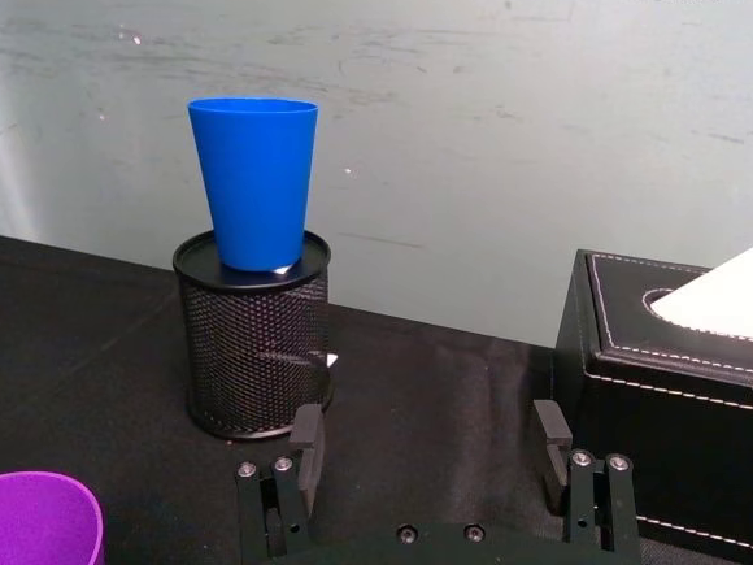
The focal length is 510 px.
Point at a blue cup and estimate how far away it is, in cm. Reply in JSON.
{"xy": [255, 183], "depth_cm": 24.2}
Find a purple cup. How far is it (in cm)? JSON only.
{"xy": [35, 521], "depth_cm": 16.2}
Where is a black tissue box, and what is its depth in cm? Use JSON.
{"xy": [677, 383], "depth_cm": 21.1}
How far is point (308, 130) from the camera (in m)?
0.244
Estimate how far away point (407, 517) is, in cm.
24.4
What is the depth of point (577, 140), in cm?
57.3
